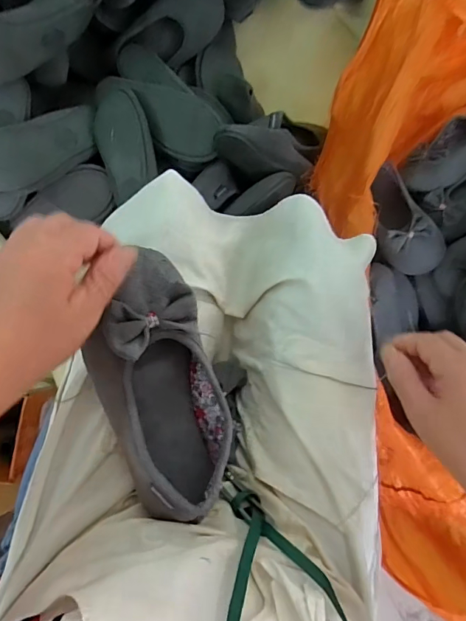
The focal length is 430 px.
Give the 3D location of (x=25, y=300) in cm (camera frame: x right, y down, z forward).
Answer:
(-12.6, -0.6, 25.8)

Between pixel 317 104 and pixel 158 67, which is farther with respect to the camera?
pixel 317 104

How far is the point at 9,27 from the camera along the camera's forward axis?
22.76 inches

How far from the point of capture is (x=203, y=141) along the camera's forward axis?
71.1cm

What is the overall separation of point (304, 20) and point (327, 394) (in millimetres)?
886

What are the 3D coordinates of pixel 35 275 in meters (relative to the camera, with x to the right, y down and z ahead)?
(-0.122, -0.022, 0.263)

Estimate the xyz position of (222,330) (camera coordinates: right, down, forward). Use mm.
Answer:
(-12, 23, 474)

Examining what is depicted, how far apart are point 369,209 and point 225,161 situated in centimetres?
25.7

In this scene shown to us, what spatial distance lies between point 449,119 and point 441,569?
0.815 meters

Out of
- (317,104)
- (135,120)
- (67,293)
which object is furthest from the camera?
(317,104)

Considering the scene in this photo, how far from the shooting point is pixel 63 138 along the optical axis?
0.690 meters

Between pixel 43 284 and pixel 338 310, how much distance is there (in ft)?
0.882

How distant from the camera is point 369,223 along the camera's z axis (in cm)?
67.4

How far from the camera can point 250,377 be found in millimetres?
445

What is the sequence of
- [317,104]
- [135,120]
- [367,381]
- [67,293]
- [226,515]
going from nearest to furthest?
[67,293] < [226,515] < [367,381] < [135,120] < [317,104]

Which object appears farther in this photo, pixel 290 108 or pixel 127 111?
pixel 290 108

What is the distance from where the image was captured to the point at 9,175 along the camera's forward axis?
66.3 cm

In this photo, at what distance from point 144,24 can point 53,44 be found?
0.182 metres

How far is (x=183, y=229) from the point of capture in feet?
1.326

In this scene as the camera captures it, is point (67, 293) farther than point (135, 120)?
No

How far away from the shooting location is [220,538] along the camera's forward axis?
32.4cm

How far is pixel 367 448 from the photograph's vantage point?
42.0cm

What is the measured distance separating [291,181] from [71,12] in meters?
0.423
